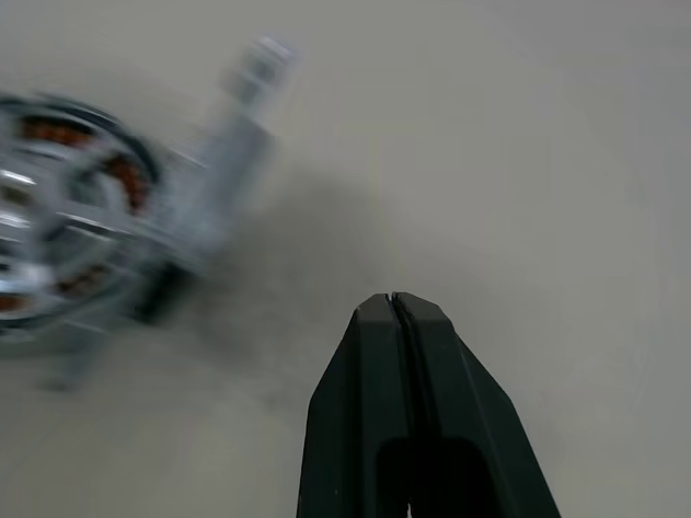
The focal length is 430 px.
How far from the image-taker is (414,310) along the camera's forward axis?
0.079 m

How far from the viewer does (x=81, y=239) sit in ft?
0.502

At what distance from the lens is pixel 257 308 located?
6.78 inches

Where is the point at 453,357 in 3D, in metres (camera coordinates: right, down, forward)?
(0.017, 0.016, 0.069)

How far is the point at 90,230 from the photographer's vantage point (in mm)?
154

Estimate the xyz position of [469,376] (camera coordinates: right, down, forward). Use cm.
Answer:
(1.9, 1.8, 6.6)

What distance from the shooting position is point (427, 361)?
0.223ft

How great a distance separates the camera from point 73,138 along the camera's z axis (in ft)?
0.537

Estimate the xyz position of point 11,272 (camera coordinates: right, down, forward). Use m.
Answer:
(-0.113, 0.004, 0.143)

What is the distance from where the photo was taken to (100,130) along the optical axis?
168mm

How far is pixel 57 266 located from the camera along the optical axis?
149 mm

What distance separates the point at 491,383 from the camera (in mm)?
68
